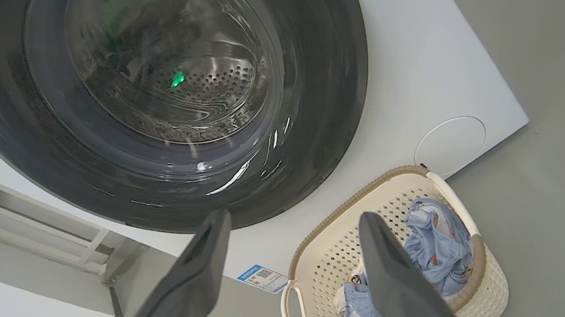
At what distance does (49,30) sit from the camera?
0.36 m

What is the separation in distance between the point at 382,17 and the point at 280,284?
0.54m

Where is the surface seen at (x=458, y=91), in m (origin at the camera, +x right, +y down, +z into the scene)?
(0.233, -0.089, 0.434)

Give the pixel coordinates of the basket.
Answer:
(488, 294)

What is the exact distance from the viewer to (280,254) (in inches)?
24.24

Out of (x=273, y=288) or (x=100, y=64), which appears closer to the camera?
(x=100, y=64)

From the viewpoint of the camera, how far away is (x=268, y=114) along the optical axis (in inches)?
17.66

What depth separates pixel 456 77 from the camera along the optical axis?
42.1 centimetres

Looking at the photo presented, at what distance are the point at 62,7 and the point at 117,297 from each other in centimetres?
158.4

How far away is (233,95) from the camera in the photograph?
18.12 inches

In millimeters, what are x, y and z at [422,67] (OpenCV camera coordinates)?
(173, -113, 408)

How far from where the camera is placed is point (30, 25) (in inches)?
13.65

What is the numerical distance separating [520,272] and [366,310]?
0.656 feet

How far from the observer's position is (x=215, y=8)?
0.38 metres

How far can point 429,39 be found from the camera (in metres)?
0.39

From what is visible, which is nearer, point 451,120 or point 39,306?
point 451,120

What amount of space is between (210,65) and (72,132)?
204 millimetres

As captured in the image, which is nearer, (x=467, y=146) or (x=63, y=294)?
(x=467, y=146)
